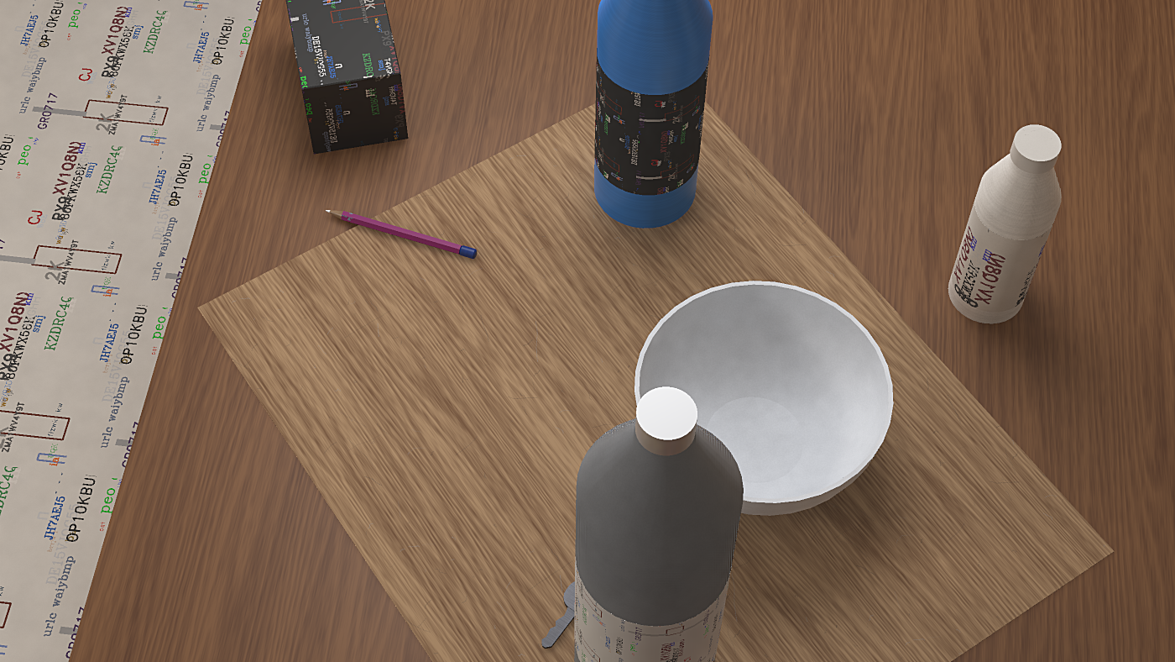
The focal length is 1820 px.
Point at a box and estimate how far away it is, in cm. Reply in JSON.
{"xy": [347, 72], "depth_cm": 131.3}
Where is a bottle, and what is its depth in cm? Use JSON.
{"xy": [1008, 228], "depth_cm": 120.0}
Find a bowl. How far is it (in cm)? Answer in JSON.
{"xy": [775, 387], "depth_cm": 125.3}
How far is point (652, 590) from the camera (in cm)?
95.8
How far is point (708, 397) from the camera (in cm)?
124.8
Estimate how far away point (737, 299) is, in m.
1.231
